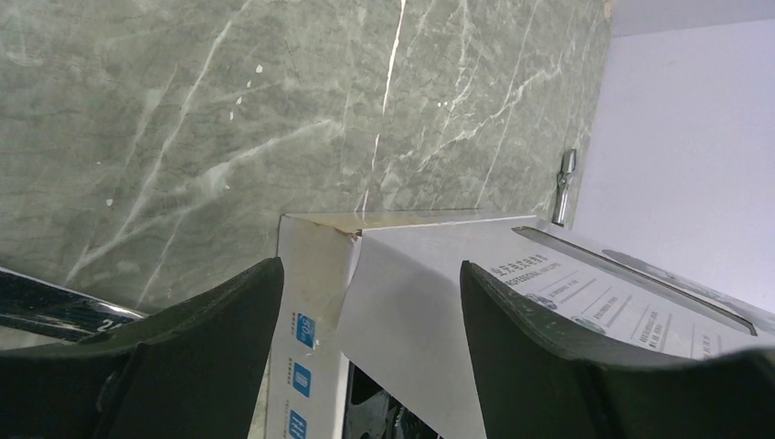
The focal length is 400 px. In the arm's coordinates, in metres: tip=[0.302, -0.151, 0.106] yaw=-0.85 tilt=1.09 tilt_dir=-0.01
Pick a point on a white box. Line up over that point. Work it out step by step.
White box: pixel (383, 256)
Spot straight below the gripper: (232, 234)
Offset right in the picture ≈ 0.024 m
Offset up in the picture ≈ -0.003 m
Picture right, in the arm's axes = (cos(yaw), sin(yaw)) = (cos(-0.85), sin(-0.85)) = (0.660, -0.751)
Picture up, in the arm's axes = (-sin(yaw), cos(yaw)) = (0.751, 0.660)
Move = offset right × picture right + offset up × picture up = 0.024 × (0.660, -0.751) + (-0.003) × (0.751, 0.660) = (0.014, -0.020) m
Goal = tip + move = (0.302, -0.151) + (0.014, -0.020) = (0.316, -0.171) m
Distance to move = √(0.014² + (-0.020)²) = 0.024 m
Lined up before moving (within 0.02 m)? 0.024 ≥ 0.02, so no
